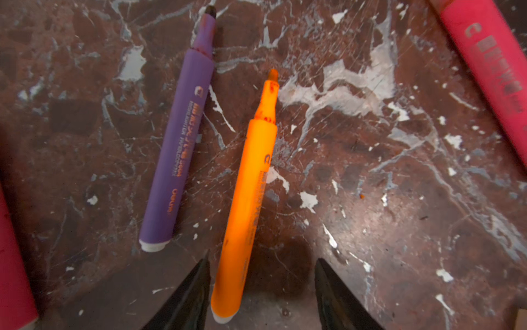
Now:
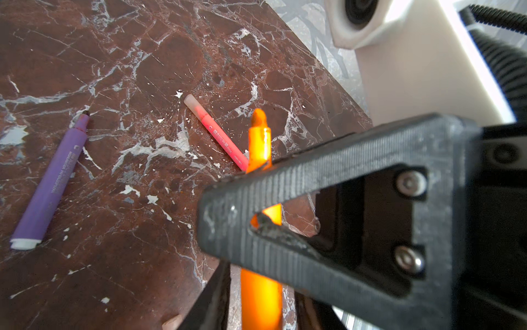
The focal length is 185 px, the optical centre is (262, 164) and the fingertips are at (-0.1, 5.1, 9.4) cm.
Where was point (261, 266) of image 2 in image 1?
out of view
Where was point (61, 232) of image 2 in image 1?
[190, 227]
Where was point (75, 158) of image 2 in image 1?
[199, 110]
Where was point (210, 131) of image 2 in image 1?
[463, 41]
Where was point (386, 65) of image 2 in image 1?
out of view
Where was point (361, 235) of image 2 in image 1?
out of view
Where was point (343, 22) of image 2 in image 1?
out of view
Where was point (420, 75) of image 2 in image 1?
out of view
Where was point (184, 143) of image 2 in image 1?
[384, 78]
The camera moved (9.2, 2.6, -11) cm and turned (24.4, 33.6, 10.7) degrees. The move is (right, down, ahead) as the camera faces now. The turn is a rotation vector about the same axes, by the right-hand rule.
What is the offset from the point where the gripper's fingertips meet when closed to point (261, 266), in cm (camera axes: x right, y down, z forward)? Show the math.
Match in image 1: out of view, so can't triangulate
Estimated depth ≈ 5.4 cm
Right of the camera ≈ 0.0 cm
Down from the camera ≈ 2.8 cm
From the fingertips = (right, down, depth) - fingertips = (0.0, 2.8, 5.4) - (-0.1, 5.1, 9.4) = (0.1, -2.3, -4.0) cm
Between the fingers? no
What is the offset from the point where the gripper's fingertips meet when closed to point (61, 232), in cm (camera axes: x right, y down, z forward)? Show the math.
Match in image 1: (190, 227)
Lens distortion: small
With the camera's turn undone = (190, 227) rotated by (-24.4, -33.6, -10.7) degrees = (-59, 506)
Shift in y = 506 - 232 = 274 px
Pixels from centre = 506 - 164 = 342 px
Depth = (focal length · move down - pixels from centre · move ahead) / shift = (185 · 2.6 - 342 · (-11)) / 274 = (481 - (-3762)) / 274 = 4243 / 274 = 15.5 cm
Right of the camera ≈ -16.9 cm
Down from the camera ≈ 5.3 cm
From the fingertips = (right, down, depth) - fingertips = (-16.9, 5.3, 15.5) - (-0.1, 5.1, 9.4) = (-16.8, 0.2, 6.1) cm
Between the fingers? no
